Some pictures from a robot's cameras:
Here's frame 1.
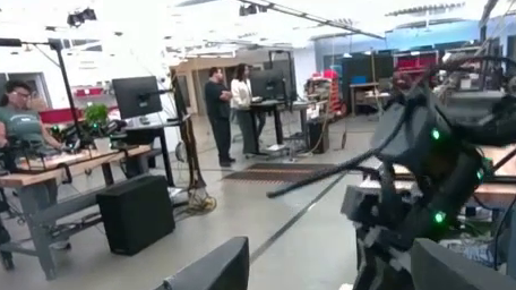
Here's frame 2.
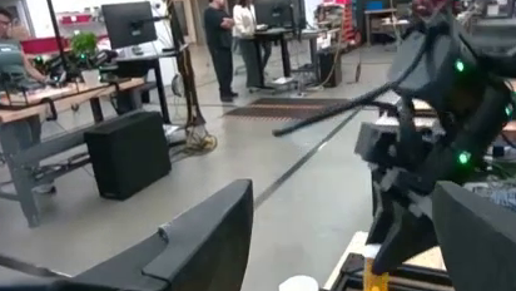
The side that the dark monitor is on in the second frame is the left.
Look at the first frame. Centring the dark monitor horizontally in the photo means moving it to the right.
